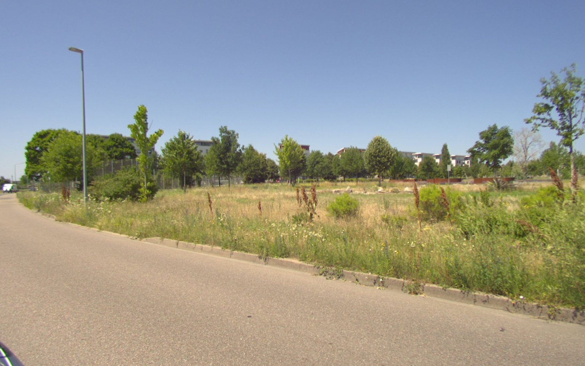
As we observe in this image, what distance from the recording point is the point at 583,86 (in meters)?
14.8

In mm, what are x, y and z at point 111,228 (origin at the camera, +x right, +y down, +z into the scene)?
(-6121, 1480, 11494)

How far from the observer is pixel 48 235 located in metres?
11.3

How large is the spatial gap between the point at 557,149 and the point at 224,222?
62634 millimetres

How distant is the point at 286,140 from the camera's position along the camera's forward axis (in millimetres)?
44517

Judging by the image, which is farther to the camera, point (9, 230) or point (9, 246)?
point (9, 230)

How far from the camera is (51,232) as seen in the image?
12.1 metres

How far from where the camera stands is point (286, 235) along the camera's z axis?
808 centimetres

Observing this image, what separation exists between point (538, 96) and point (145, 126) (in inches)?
744

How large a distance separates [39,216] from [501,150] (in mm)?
33571

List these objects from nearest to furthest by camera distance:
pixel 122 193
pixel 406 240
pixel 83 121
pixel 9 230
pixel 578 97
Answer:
pixel 406 240 → pixel 9 230 → pixel 578 97 → pixel 83 121 → pixel 122 193

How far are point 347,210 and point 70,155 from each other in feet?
149

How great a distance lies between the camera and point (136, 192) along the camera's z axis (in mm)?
20011

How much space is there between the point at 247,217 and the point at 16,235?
7878 mm

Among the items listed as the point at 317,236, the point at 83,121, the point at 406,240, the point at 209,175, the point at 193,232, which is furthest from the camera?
the point at 209,175

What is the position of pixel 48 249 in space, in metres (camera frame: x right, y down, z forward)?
(-6.23, 1.64, 8.64)

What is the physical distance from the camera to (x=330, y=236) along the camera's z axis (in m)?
7.65

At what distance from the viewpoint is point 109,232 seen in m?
11.6

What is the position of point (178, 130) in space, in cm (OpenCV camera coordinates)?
(-904, -405, 2730)

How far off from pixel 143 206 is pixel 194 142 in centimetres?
967

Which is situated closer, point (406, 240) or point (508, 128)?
point (406, 240)

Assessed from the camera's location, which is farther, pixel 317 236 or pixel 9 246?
pixel 9 246

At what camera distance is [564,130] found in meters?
15.2
